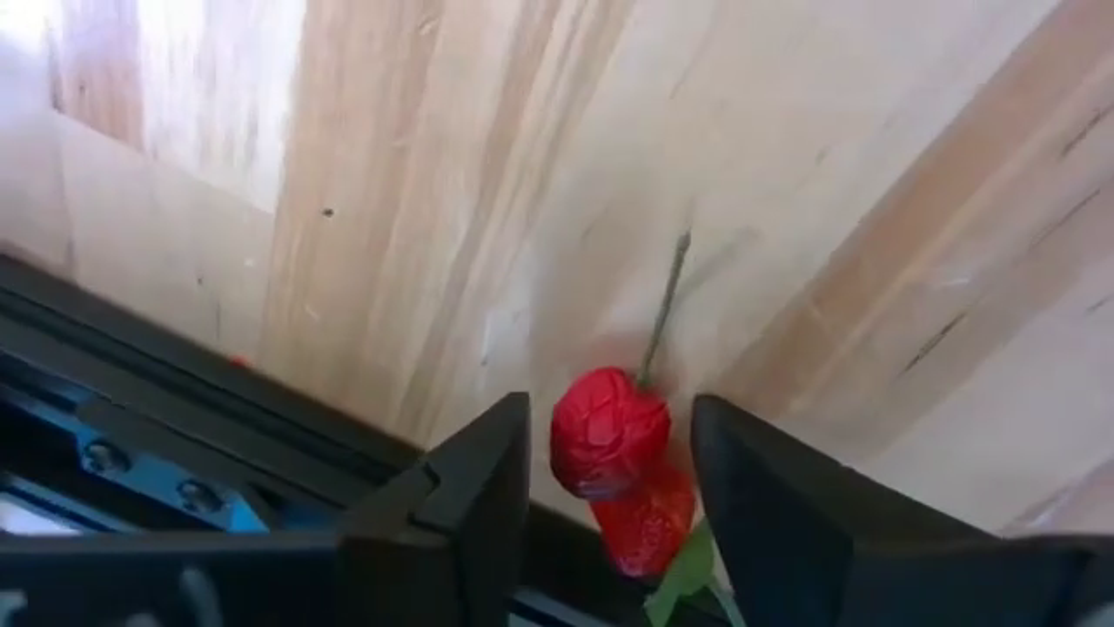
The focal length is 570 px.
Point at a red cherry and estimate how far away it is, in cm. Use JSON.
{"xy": [610, 427], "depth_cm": 9.7}
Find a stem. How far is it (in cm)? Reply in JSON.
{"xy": [686, 237], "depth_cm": 9.1}
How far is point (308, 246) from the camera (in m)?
0.108
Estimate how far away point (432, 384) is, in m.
0.121
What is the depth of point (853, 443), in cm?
10.6
